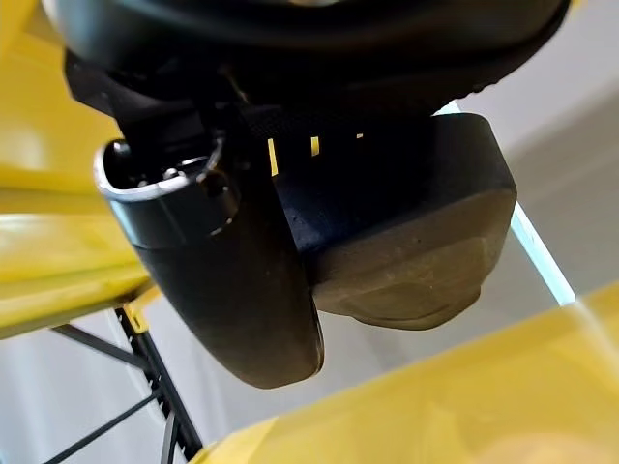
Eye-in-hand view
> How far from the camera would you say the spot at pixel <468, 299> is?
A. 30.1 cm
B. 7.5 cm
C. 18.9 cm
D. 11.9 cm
D
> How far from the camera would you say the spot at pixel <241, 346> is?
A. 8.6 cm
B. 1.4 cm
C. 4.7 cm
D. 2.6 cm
A
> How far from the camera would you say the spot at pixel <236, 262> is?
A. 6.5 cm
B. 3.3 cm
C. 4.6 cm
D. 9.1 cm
A
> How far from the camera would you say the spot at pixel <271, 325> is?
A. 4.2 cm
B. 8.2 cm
B
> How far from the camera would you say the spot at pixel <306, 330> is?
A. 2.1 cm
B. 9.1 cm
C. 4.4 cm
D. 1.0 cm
B
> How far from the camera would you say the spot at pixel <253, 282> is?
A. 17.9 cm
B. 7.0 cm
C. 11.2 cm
B
